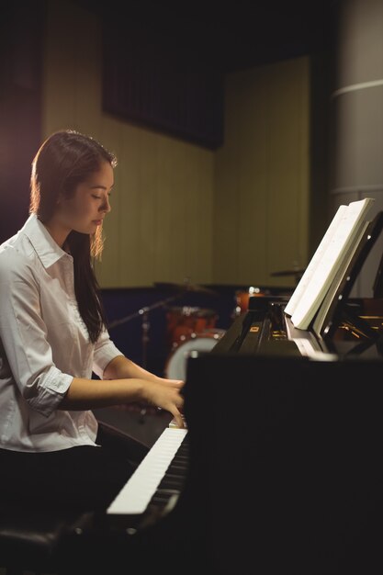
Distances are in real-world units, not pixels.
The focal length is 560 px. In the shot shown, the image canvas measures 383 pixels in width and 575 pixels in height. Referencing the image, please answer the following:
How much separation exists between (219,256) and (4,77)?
139 inches

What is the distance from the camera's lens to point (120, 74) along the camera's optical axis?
5.73m

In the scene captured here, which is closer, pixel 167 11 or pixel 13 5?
pixel 13 5

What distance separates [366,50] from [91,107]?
2.66 m

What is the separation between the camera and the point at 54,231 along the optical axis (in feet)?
5.80

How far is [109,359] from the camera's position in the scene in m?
2.03

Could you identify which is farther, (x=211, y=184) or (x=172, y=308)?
(x=211, y=184)

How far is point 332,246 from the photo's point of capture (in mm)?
1591

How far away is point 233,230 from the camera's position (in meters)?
7.18

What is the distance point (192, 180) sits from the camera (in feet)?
22.9

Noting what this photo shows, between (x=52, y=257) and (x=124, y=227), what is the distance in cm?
442

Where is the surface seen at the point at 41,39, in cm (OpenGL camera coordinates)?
(-136, 226, -512)

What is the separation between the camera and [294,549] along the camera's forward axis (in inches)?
37.9

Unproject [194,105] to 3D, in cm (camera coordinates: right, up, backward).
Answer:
(3, 219, -675)

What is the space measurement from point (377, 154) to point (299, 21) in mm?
1716

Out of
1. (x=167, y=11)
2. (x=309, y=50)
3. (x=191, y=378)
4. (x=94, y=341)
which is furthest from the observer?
(x=309, y=50)

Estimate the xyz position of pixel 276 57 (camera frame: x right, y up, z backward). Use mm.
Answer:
(1008, 2715, -6641)

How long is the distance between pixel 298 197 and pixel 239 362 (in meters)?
5.99

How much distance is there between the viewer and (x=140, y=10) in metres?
5.40

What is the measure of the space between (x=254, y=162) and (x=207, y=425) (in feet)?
20.8

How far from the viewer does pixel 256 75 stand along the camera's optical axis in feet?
22.7

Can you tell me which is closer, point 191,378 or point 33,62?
point 191,378

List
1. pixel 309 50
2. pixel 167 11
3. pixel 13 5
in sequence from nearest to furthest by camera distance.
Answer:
pixel 13 5 < pixel 167 11 < pixel 309 50
